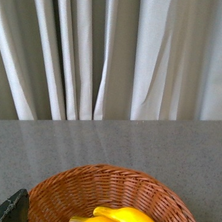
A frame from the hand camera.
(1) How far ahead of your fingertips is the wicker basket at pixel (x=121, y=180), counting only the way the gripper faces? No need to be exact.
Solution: approx. 22 centimetres
